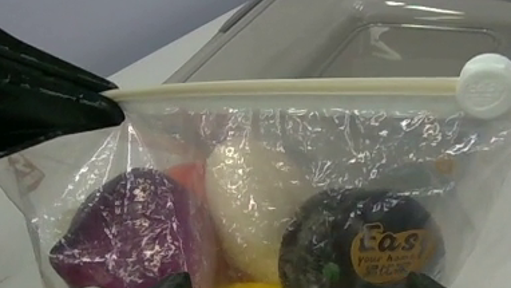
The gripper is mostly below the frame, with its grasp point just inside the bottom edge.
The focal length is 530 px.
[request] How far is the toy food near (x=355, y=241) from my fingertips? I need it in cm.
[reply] 3.5 cm
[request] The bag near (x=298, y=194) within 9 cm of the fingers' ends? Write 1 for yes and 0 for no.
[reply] 1
